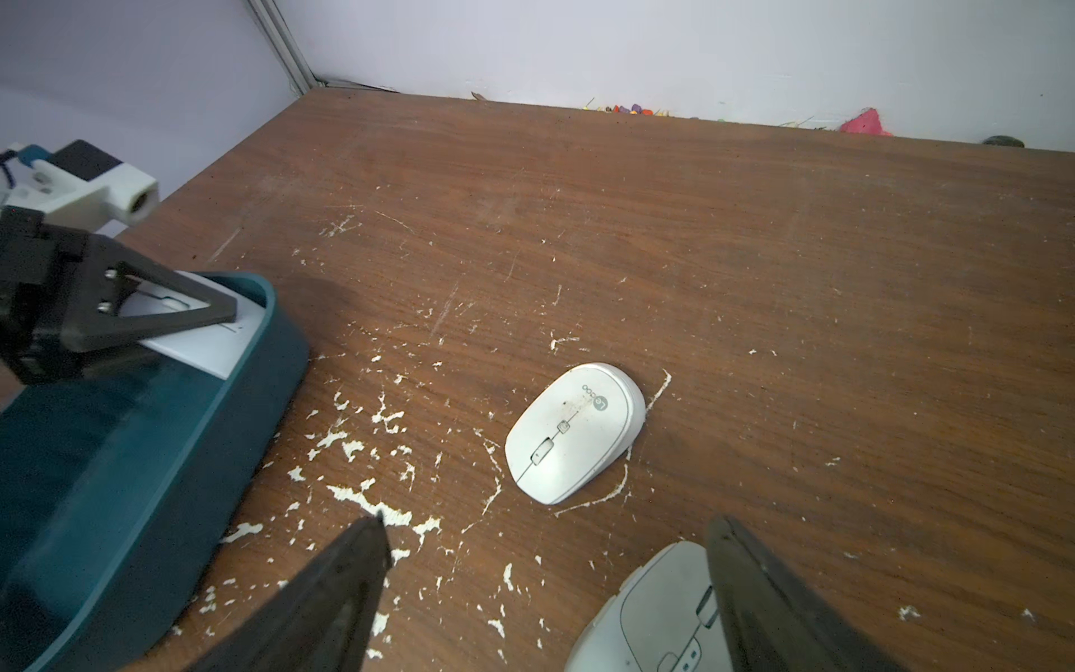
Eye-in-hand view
1. Before I do anything, I need to know how wide the white mouse @ (573, 433) is. Measure in cm.
6.0
2. How long is the white mouse @ (573, 433) in actual size, in cm?
9.6
3. Find the real distance, not the image one, between the pale mouse @ (203, 344) and the white mouse @ (573, 433). Measure in cm.
25.2
